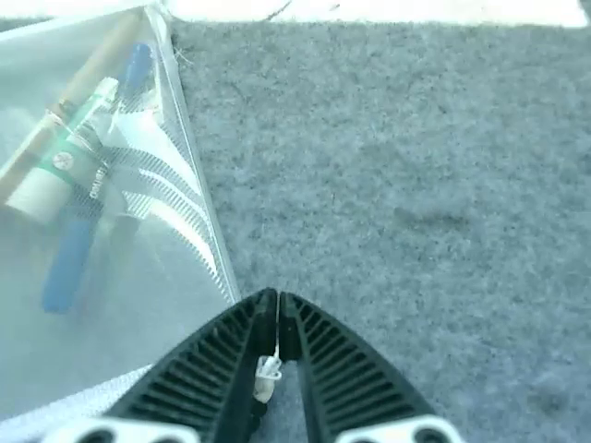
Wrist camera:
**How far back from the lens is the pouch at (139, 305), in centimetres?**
~18.1 centimetres.

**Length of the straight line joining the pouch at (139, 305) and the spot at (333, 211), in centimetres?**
~9.6 centimetres.

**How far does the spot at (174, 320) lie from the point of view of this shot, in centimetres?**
~17.9 centimetres.

